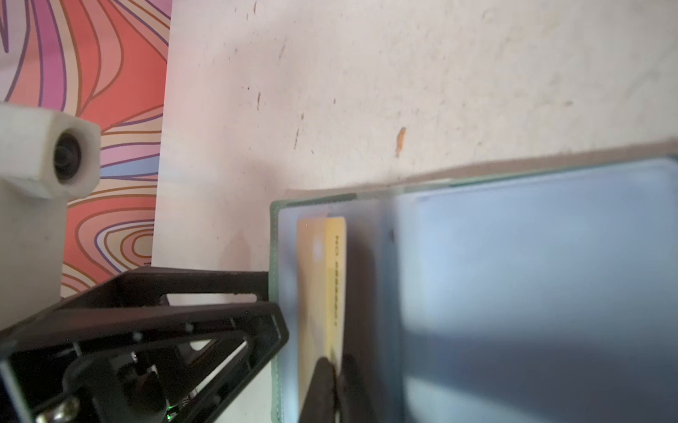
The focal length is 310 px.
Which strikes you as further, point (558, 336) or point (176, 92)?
point (176, 92)

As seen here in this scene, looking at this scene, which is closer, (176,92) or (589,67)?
(589,67)

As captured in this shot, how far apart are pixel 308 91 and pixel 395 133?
0.063m

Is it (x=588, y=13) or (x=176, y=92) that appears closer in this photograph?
(x=588, y=13)

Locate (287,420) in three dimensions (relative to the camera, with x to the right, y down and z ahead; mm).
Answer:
(-23, 87, 141)

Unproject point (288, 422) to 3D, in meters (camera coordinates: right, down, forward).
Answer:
(-0.023, 0.088, 0.142)

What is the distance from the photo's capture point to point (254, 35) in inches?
7.94

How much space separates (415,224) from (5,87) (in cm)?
55.4

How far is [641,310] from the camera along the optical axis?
57mm

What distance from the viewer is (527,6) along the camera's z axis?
0.077 m

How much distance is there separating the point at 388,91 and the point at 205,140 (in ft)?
0.723

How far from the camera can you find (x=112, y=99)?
17.42 inches

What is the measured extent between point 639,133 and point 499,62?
0.113ft

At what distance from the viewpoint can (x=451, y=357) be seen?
84mm

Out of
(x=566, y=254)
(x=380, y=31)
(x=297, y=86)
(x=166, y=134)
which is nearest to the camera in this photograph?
(x=566, y=254)

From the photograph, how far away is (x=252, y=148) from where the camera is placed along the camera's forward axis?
0.655 feet

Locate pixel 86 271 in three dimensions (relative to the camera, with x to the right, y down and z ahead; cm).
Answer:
(-38.8, 8.6, 46.8)

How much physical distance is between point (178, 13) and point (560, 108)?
46.5cm

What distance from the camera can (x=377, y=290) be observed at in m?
0.102

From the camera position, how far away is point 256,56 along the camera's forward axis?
0.199 meters

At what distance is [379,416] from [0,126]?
0.521ft

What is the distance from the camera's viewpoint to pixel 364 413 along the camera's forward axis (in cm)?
7.1

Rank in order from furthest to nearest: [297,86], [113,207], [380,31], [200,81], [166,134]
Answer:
[113,207], [166,134], [200,81], [297,86], [380,31]
